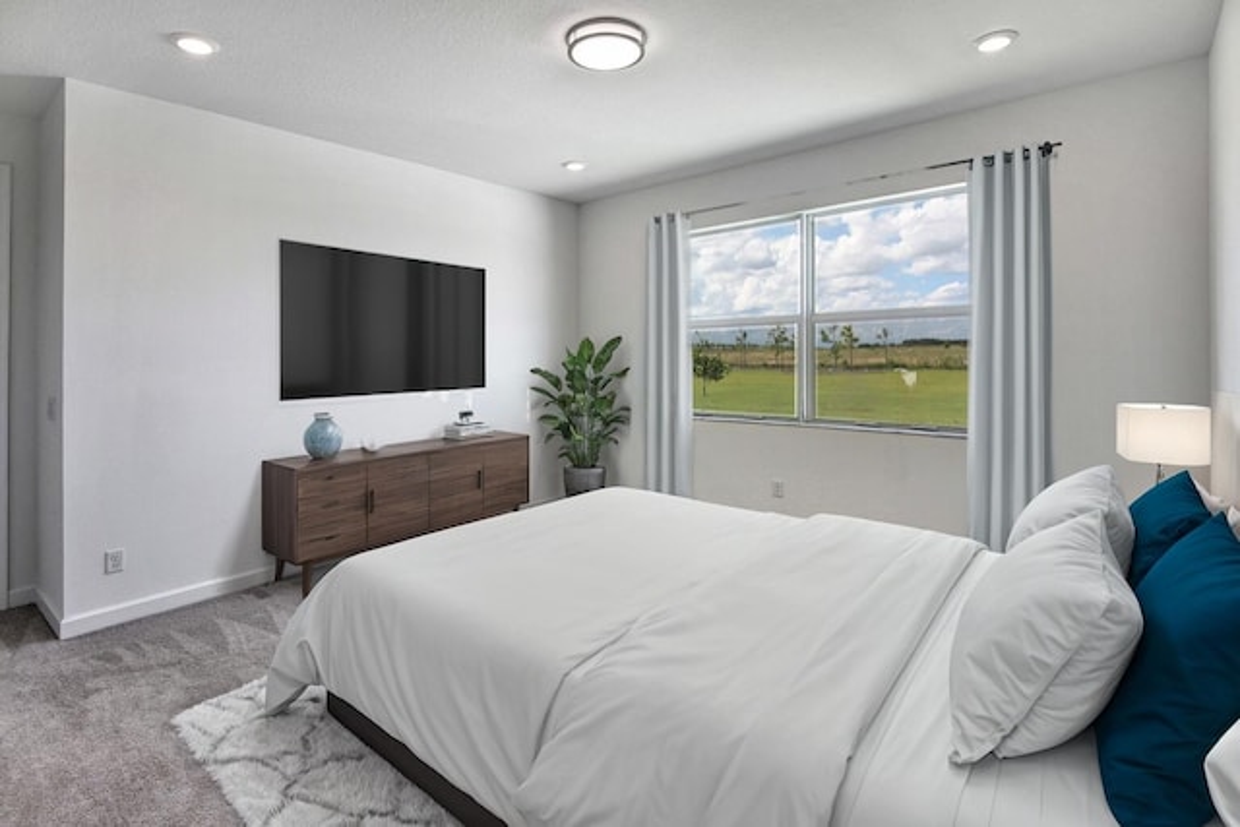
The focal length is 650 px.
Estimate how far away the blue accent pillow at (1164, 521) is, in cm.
168.5
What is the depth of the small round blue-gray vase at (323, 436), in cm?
363.7
